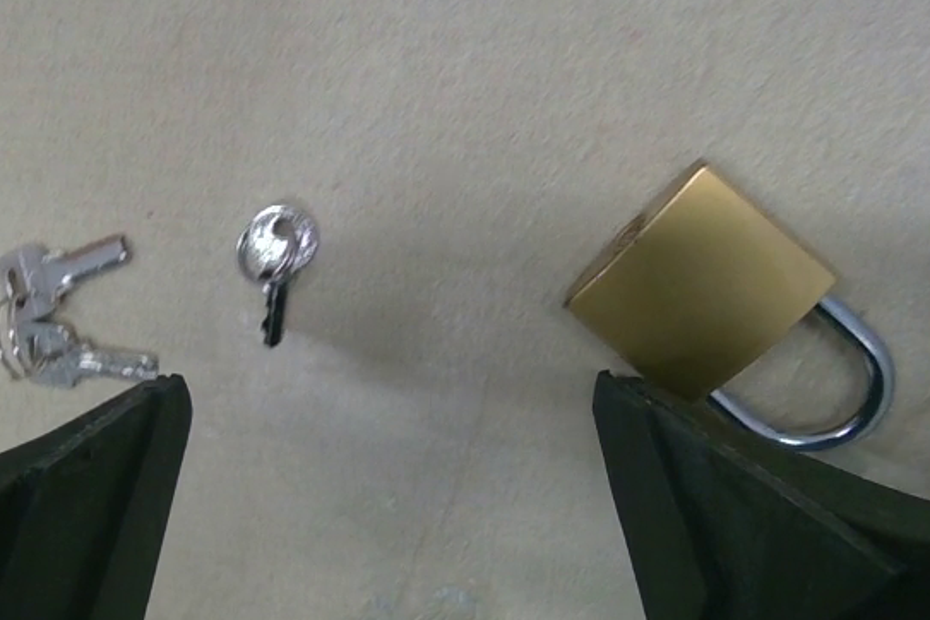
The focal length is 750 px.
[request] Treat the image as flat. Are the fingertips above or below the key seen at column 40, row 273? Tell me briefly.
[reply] The fingertips appear below the key seen at column 40, row 273 in the image.
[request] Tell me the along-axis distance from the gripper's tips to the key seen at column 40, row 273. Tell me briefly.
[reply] 0.044 m more.
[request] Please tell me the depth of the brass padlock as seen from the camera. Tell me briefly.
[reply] The depth is 0.129 m.
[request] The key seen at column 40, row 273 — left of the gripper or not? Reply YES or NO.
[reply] YES.
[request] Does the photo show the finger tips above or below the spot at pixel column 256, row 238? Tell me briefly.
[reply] In the photo, the finger tips are below the spot at pixel column 256, row 238.
